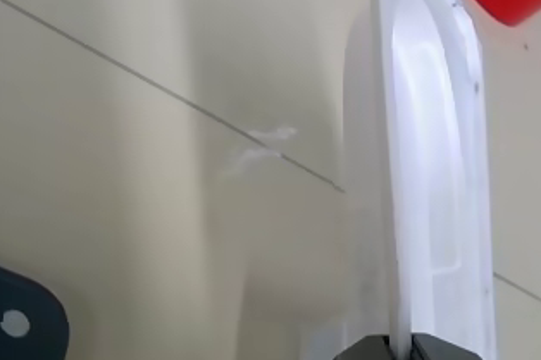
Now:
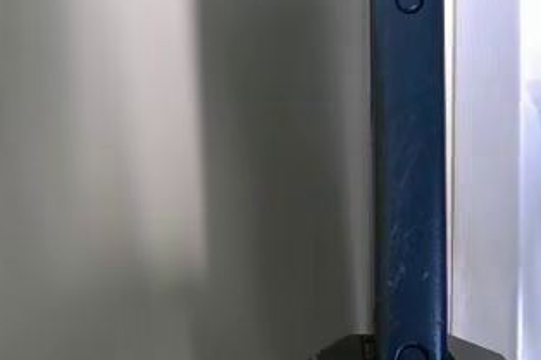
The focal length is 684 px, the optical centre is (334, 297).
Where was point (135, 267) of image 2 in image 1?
out of view
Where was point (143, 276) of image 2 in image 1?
out of view
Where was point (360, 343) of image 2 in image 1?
on the gripper
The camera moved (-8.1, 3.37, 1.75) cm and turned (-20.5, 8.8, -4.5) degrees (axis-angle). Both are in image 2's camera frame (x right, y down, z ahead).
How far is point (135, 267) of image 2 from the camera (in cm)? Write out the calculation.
Match in image 1: out of view, so can't triangulate
Depth ≈ 9.8 cm
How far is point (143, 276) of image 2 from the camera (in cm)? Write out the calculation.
Match in image 1: out of view, so can't triangulate
Depth ≈ 9.9 cm
